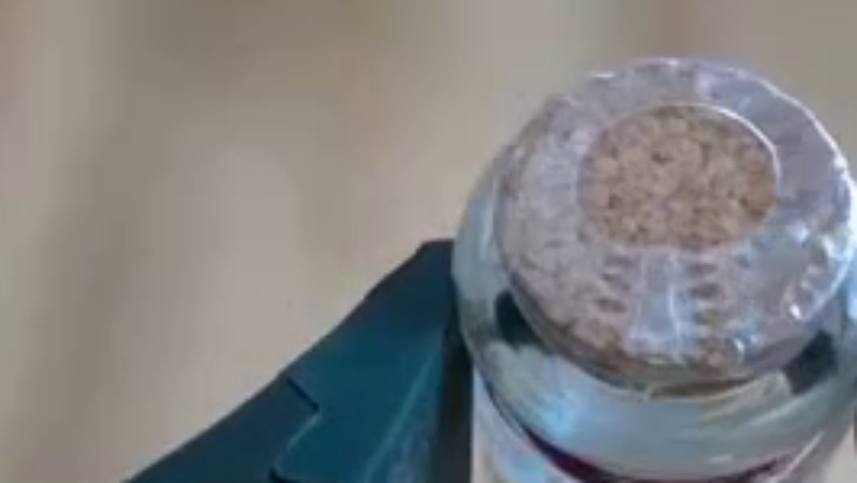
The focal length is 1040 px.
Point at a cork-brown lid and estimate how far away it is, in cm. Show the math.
Location: (678, 185)
Opposite edges: (497, 220), (845, 220)
Size in pixels = 845 - 497 = 348 px
Actual size ~ 2.9 cm
Distance from the camera = focal length * actual size / size in pixels = 1040 * 2.9 / 348 = 8.7 cm
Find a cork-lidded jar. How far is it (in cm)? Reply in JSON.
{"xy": [668, 268], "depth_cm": 8.3}
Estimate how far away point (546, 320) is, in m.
0.082
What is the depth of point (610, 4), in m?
0.232
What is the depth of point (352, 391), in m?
0.072
